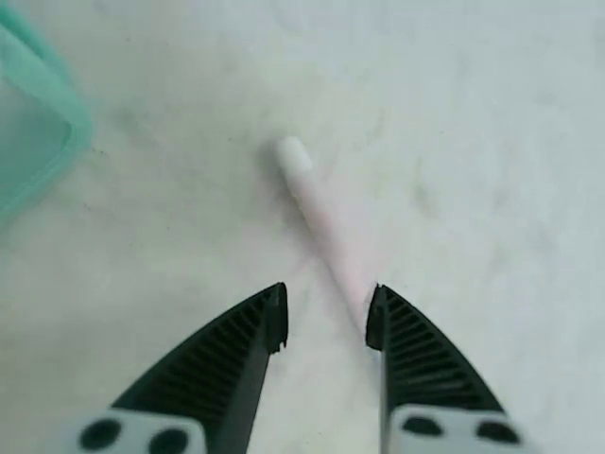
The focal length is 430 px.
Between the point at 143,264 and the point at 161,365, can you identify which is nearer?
the point at 161,365

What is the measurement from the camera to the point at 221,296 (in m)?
0.161

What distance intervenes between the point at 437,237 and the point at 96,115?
137 millimetres

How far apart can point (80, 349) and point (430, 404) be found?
0.130m

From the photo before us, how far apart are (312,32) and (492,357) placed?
0.478 feet

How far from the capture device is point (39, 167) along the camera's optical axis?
0.506 ft

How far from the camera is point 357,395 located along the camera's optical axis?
16.5cm

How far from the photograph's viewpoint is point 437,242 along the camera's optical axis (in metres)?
0.168

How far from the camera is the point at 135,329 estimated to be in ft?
0.518

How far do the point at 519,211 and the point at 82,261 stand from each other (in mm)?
168

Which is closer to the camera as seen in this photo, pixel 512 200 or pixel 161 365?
pixel 161 365

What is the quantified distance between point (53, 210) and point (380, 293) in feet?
0.396

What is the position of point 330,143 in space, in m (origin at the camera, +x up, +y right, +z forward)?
(0.032, 0.007, 0.164)

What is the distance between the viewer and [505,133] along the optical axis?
17.1cm

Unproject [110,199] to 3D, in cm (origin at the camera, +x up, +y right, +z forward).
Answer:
(1.0, -7.4, 15.7)

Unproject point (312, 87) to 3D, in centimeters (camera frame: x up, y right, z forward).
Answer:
(5.4, 0.0, 16.4)

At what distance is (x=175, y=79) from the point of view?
160 mm

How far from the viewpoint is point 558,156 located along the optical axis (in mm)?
173

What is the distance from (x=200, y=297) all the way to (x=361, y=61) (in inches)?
4.30

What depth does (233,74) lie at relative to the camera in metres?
0.162
